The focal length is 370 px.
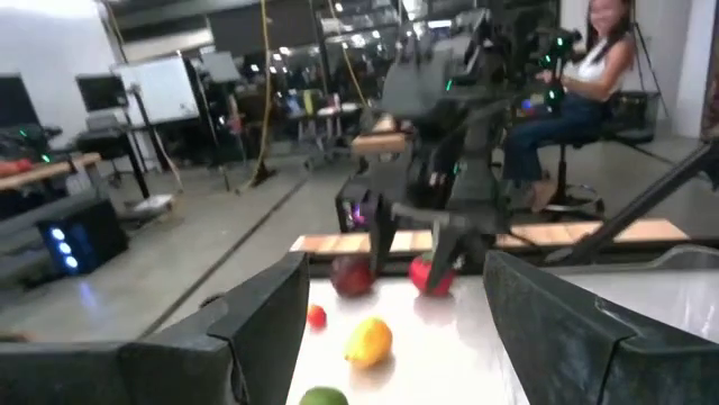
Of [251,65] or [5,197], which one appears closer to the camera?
[5,197]

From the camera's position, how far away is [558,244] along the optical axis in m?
0.63

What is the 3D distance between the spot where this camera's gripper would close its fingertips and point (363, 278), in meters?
0.51

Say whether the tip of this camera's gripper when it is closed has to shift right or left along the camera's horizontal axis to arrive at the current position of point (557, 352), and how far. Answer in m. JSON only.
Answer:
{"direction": "right", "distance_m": 0.029}

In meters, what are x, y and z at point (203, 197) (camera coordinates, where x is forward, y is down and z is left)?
(4.505, -0.107, 1.977)

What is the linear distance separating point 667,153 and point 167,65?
5.53 meters

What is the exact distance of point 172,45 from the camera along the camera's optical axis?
475.2 cm

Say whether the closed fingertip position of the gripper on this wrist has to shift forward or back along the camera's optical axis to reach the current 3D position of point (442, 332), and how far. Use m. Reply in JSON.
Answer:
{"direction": "forward", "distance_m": 0.399}

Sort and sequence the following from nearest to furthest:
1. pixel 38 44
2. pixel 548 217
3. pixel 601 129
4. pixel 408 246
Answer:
1. pixel 408 246
2. pixel 601 129
3. pixel 548 217
4. pixel 38 44

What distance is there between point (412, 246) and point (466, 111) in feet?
1.37

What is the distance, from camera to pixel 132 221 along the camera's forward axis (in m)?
3.67

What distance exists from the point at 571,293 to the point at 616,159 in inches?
166.50

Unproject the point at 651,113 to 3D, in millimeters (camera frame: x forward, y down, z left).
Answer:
(3781, -976, -3027)

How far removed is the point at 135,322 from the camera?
2197 mm

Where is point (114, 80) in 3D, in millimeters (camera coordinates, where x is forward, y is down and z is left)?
(3574, -1246, 2473)

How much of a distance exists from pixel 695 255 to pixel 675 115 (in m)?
4.49

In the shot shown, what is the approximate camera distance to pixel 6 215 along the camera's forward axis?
2724 mm

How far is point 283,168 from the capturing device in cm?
522.5

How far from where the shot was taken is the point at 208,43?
4731 mm

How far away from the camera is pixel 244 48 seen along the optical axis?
4.51 metres

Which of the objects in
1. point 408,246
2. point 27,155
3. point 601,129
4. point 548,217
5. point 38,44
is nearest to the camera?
point 408,246

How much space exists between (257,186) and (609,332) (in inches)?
189.91

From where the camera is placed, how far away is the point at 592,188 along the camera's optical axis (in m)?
2.91

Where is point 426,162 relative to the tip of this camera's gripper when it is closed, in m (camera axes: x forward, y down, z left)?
(0.232, -0.060, -0.049)

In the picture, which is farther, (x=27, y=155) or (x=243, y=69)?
(x=243, y=69)

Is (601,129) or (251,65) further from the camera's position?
(251,65)

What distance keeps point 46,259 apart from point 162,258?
0.93 metres
